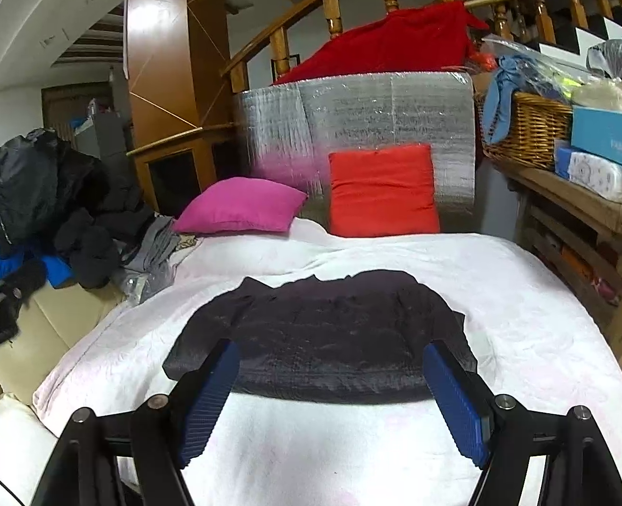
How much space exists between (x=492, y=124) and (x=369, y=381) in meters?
0.739

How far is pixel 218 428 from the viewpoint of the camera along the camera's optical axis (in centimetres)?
36.3

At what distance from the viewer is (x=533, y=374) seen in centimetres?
34.7

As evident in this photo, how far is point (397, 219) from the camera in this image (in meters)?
0.967

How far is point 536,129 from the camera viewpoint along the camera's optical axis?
0.572 m

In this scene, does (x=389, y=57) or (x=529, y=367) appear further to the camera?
(x=389, y=57)

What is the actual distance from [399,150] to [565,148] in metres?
0.644

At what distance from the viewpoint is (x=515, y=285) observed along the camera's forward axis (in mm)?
569

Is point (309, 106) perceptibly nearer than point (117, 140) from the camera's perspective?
Yes

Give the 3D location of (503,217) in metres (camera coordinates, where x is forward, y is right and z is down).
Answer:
(1.066, 0.823, -0.157)

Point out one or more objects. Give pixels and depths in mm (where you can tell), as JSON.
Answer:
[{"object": "dark garment", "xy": [323, 335], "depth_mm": 492}, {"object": "wooden shelf", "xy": [610, 210]}, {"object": "white bedspread", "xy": [370, 459], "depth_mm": 295}, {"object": "pink pillow", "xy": [241, 206], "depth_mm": 859}, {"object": "silver foil panel", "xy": [370, 111], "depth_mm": 1042}, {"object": "blue cloth", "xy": [499, 100], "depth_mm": 610}]

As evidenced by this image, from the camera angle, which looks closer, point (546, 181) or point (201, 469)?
point (201, 469)

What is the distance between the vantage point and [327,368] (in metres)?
0.428

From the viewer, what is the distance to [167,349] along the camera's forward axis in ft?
1.794

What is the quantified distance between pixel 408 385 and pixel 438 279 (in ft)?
1.138

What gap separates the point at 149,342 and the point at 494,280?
817 mm

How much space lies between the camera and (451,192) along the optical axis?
1.097m

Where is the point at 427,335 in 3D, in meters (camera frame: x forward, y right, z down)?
(0.453, 0.194, 0.137)
